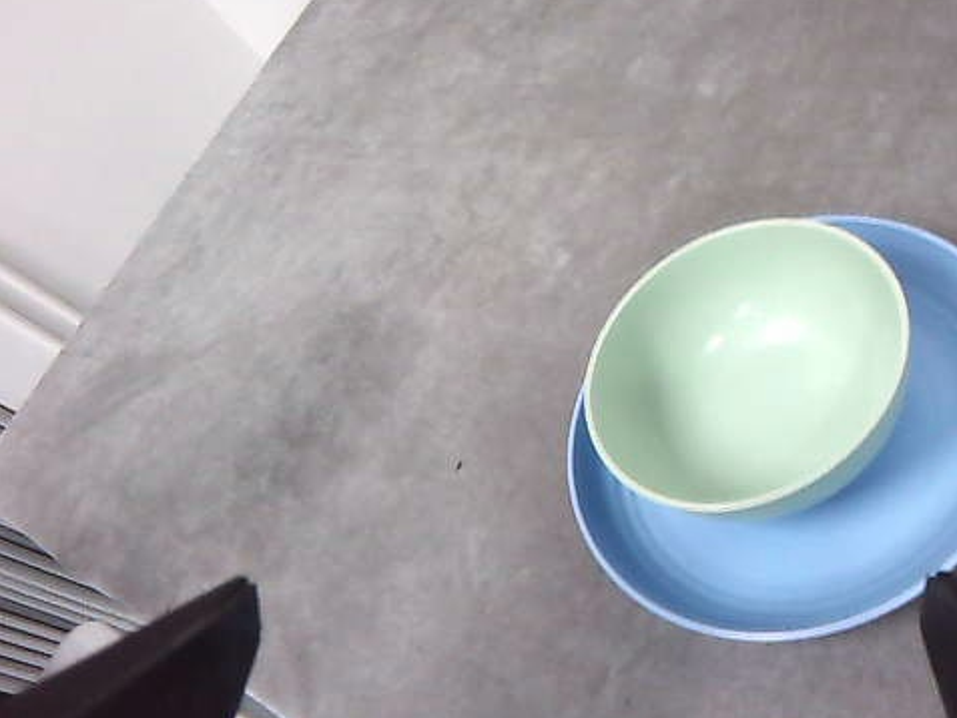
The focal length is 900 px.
Q: From the wrist camera view, is the bowl @ [749, 366] on the gripper's left side?
A: nope
Q: Is the plate @ [955, 438] on the gripper's right or left side? Reply in plain English.
A: The plate @ [955, 438] lies to the gripper's right.
Q: Teleop check — nudging the hand 0.38 m forward, would it still be short of the plate @ [955, 438]?
A: nope
Q: how much further does the gripper need to advance to be level with the bowl @ [749, 366]
(in meters) Roughly is fine. Reply in plain English.
A: The along-axis distance from the fingertips to the bowl @ [749, 366] works out to 0.29 m.
